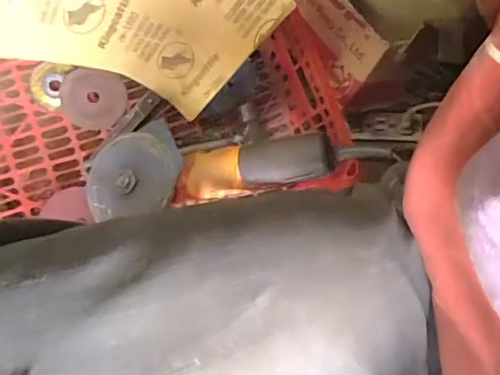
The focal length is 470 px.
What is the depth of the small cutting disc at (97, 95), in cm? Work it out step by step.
Edge pixels: (60, 97), (127, 97)
Real size ~ 9.1 cm
Size in the image = 127 - 60 = 67 px
Depth = focal length * real size / size in the image = 470 * 9.1 / 67 = 63.8 cm
